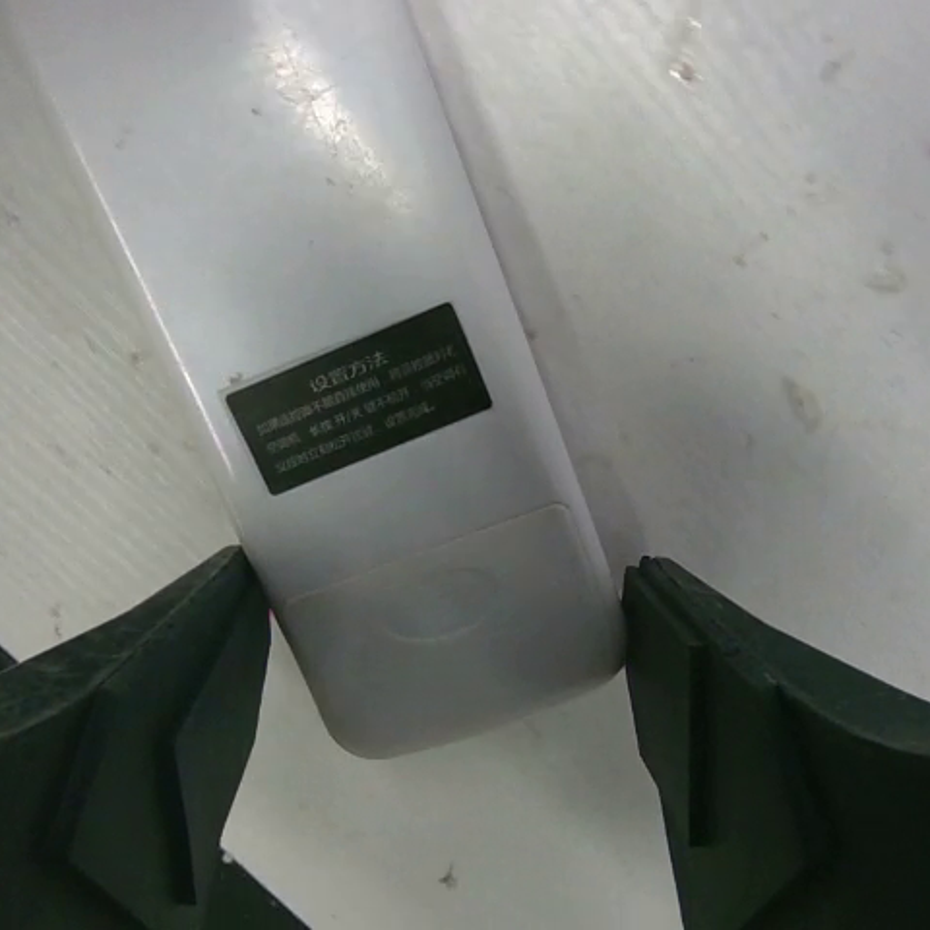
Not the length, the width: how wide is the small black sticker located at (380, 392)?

1.7cm

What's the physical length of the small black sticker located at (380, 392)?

3.7cm

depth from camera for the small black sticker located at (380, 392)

12.7cm

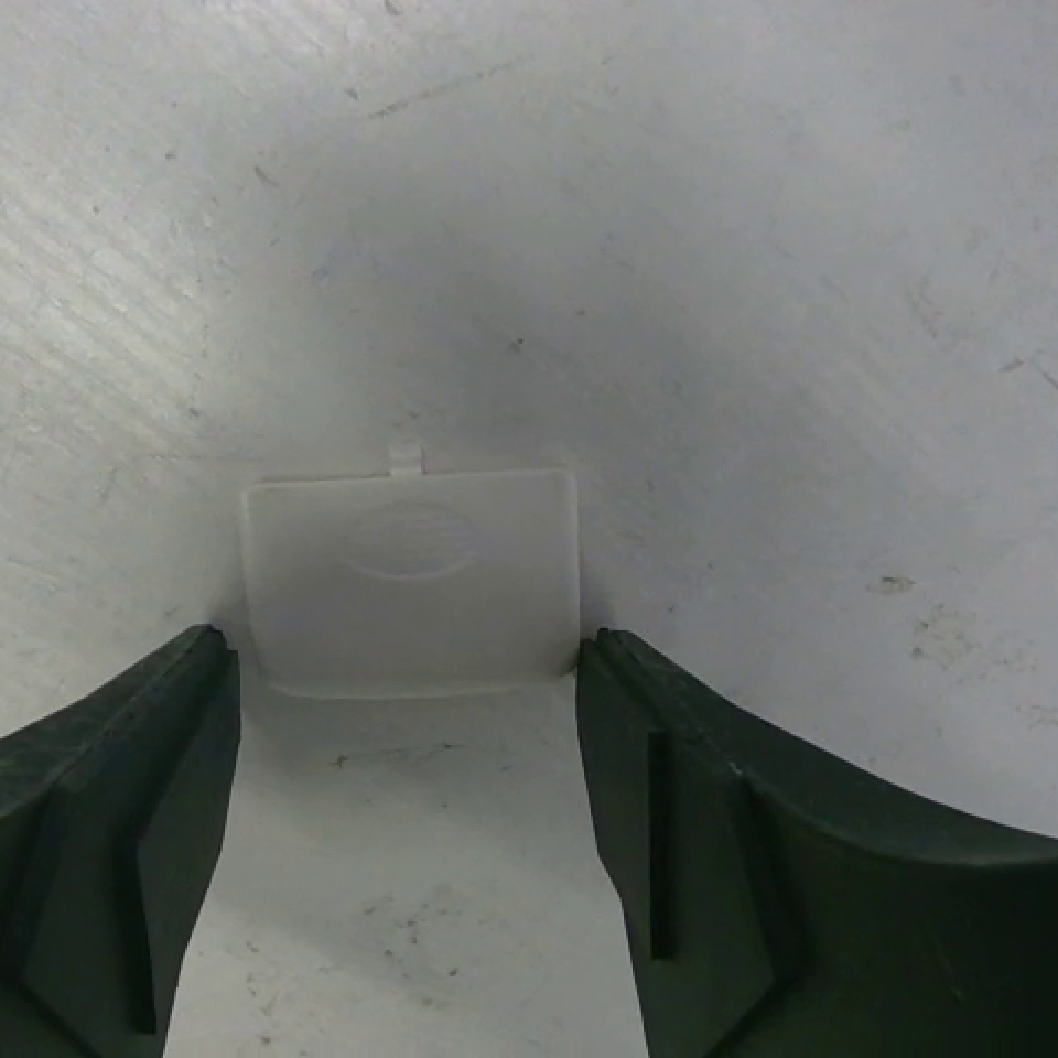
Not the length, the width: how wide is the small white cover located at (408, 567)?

5.0cm

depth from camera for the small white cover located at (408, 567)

14.4cm

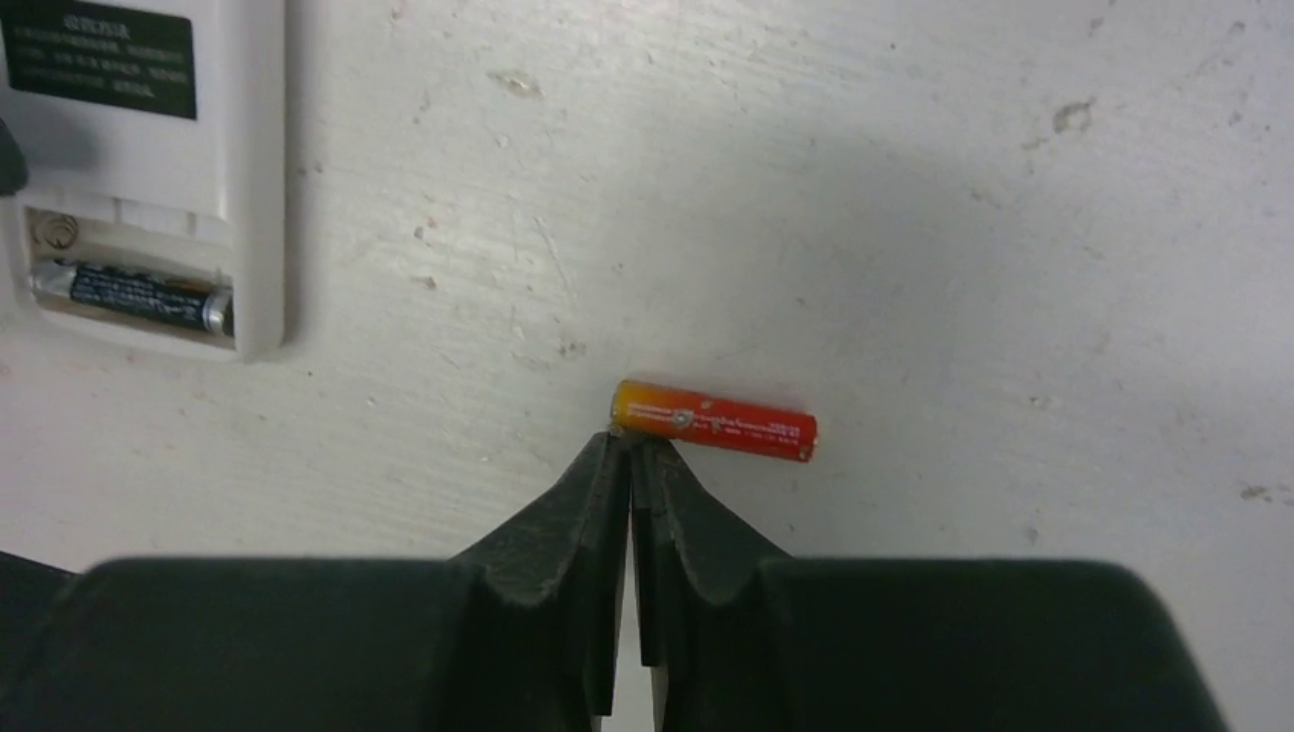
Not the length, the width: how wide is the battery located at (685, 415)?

1.0cm

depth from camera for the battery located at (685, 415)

13.9cm

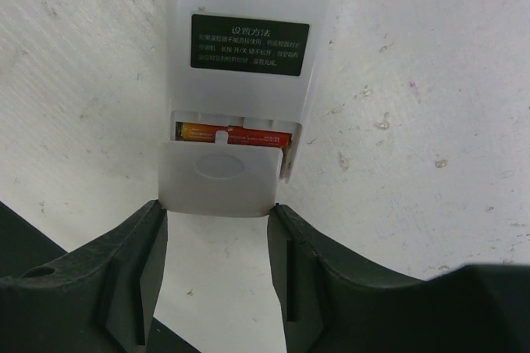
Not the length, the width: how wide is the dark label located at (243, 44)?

1.6cm

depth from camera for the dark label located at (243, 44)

10.8cm

